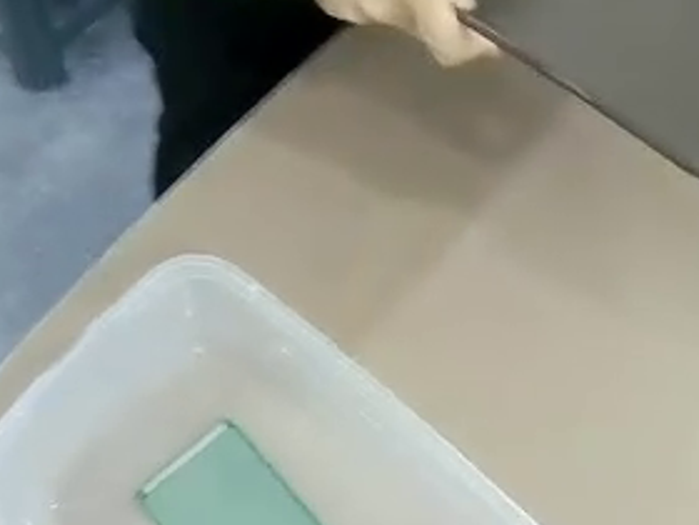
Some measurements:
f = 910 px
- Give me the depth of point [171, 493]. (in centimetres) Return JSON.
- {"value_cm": 55.9}
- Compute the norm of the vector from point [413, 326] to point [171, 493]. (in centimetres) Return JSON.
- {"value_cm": 20.0}
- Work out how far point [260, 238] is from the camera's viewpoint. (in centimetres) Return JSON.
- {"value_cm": 63.3}
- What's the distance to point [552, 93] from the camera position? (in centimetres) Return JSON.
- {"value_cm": 70.2}
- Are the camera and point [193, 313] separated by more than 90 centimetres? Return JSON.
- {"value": false}
